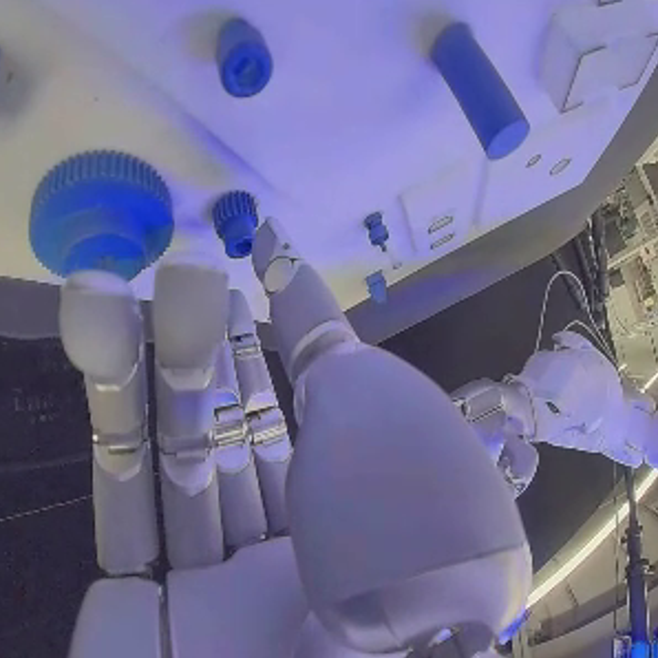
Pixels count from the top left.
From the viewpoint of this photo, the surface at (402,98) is 0.105 m away.
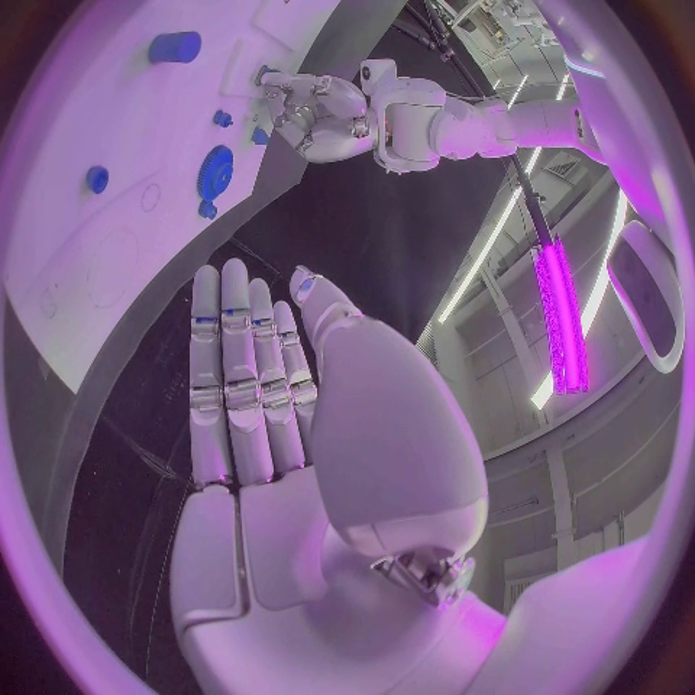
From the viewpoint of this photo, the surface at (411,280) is 1.219 m away.
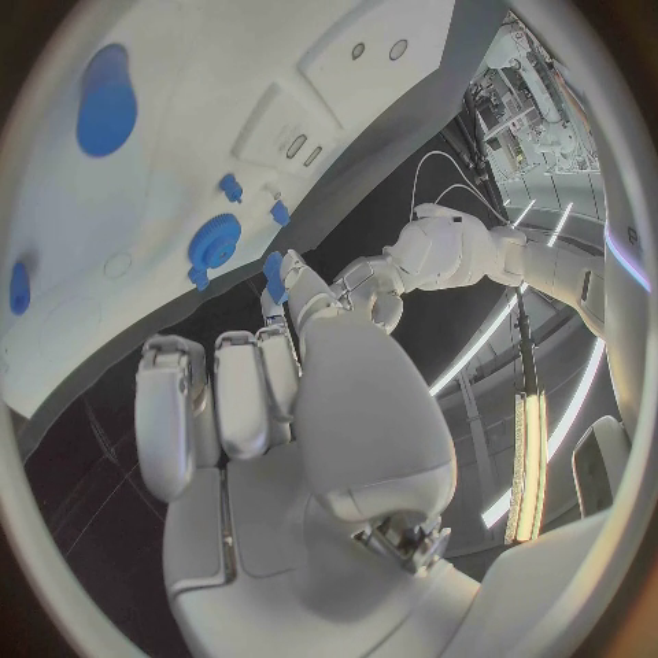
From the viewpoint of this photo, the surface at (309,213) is 0.347 m away.
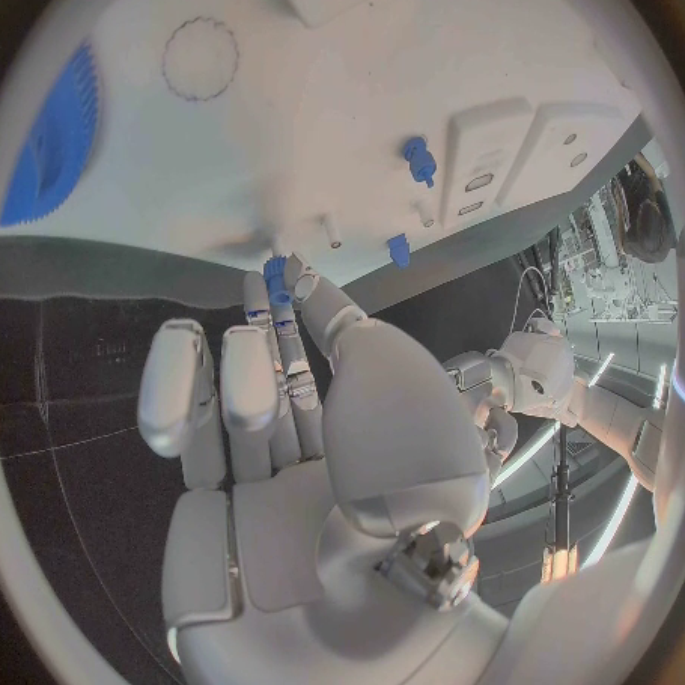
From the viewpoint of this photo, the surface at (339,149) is 0.080 m away.
